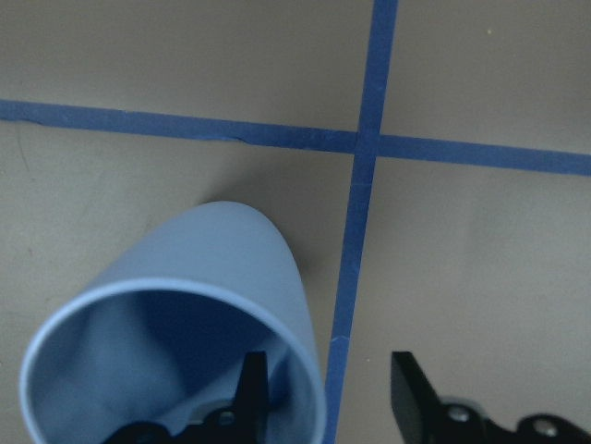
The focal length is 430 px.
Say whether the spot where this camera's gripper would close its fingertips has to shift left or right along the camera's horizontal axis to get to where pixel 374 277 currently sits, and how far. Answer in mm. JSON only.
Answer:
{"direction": "right", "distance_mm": 25}

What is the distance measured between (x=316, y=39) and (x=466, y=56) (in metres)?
0.063

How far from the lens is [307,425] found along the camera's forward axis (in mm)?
123

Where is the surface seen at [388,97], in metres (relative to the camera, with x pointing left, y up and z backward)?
(-0.038, 0.052, -0.184)

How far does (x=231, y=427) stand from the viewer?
10.8cm

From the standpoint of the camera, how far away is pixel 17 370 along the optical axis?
22.9cm

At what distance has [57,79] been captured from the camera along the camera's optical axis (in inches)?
7.14

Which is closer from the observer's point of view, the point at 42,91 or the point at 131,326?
the point at 131,326

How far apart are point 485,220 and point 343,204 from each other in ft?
0.223

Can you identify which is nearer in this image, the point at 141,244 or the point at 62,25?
the point at 141,244

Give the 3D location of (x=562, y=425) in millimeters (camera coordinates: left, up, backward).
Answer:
(-64, -50, -104)

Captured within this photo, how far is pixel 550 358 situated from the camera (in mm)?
226

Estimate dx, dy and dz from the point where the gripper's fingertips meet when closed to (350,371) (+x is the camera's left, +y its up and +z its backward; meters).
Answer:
(-0.016, -0.021, -0.069)

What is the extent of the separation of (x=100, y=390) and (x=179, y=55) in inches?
5.16

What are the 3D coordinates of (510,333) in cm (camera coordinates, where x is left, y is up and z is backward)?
(-10.9, -5.9, -22.1)

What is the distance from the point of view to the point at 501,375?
0.229 m

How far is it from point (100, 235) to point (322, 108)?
121 mm

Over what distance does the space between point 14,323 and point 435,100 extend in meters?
0.234

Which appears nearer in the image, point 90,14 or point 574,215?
point 90,14

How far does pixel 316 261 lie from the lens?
0.683 feet

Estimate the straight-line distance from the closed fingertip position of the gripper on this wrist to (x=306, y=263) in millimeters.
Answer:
63

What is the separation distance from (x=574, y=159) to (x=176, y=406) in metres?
0.196

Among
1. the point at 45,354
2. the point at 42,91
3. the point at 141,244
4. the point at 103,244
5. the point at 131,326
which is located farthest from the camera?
the point at 103,244

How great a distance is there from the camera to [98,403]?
0.133 m

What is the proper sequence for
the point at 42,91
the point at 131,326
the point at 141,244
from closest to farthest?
the point at 141,244
the point at 131,326
the point at 42,91

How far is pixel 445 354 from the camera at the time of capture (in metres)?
0.225

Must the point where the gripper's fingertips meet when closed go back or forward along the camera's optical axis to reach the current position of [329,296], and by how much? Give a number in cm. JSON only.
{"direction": "forward", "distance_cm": 5.5}
